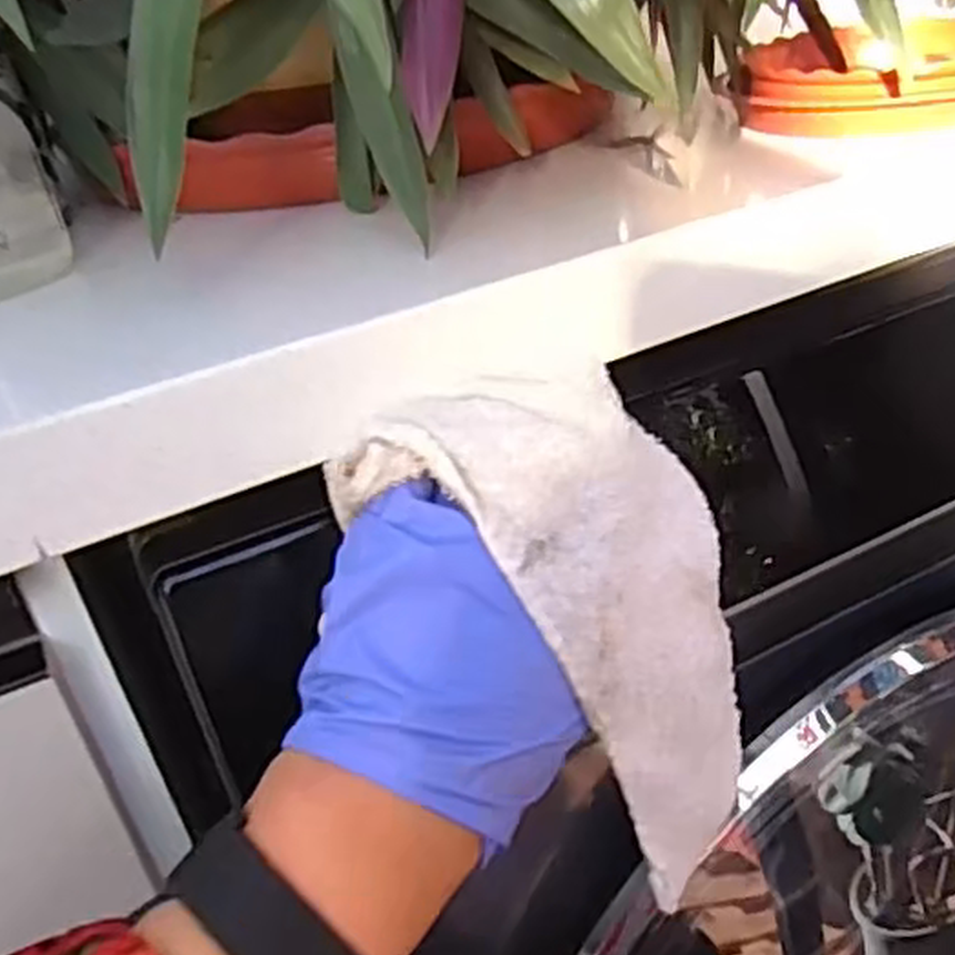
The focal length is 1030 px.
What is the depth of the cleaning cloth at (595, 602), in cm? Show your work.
Edge pixels: (373, 418), (721, 831)
Physical span ≈ 18.8 cm
Span in the image = sqrt((721 - 373)^2 + (831 - 418)^2) = 540 px
Depth = focal length * physical span / span in the image = 1030 * 18.8 / 540 = 35.9 cm
